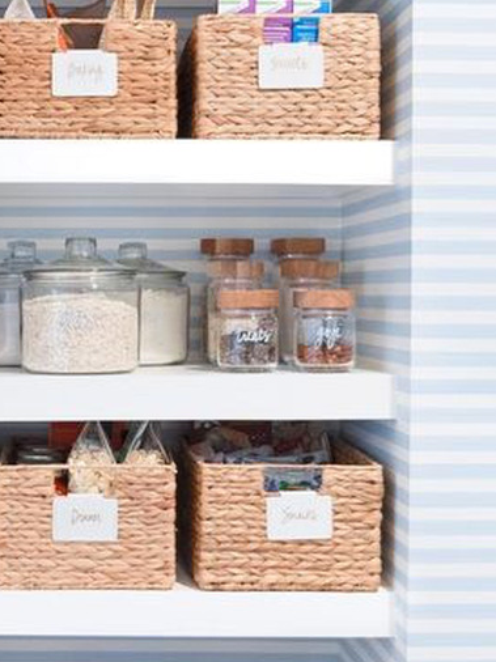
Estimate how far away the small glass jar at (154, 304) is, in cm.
208.2
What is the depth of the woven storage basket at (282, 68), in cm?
192.1
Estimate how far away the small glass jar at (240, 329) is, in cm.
197.9
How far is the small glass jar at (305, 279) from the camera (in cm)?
205.1
